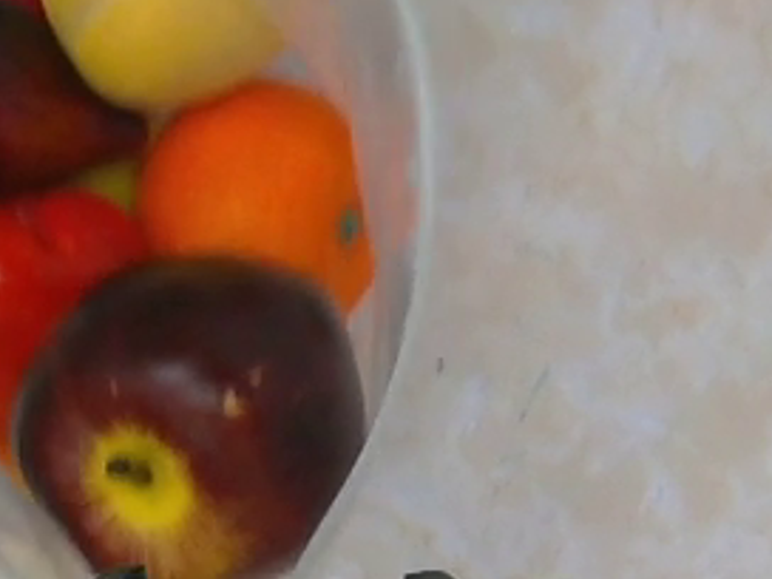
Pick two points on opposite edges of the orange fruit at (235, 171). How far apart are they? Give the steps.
Real size ≈ 5.8 cm
Endpoints: (152, 146), (361, 211)
Size in the image = √((361 - 152)² + (211 - 146)²) = 219 px
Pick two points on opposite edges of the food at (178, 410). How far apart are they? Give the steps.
Real size ≈ 6.4 cm
Endpoints: (52, 339), (331, 498)
Size in the image = √((331 - 52)² + (498 - 339)²) = 321 px
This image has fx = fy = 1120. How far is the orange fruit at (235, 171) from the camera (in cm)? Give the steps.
Distance from the camera = focal length × real size / size in the image = 1120 × 5.8 / 219 = 29.7 cm
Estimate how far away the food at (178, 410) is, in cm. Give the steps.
Distance from the camera = focal length × real size / size in the image = 1120 × 6.4 / 321 = 22.3 cm
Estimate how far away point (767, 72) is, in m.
0.451
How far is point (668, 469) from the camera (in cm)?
44.0
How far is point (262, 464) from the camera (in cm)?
21.3
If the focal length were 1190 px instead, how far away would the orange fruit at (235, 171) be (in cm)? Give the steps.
Distance from the camera = focal length × real size / size in the image = 1190 × 5.8 / 219 = 31.5 cm
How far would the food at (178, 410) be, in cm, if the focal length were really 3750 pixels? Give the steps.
Distance from the camera = focal length × real size / size in the image = 3750 × 6.4 / 321 = 74.8 cm
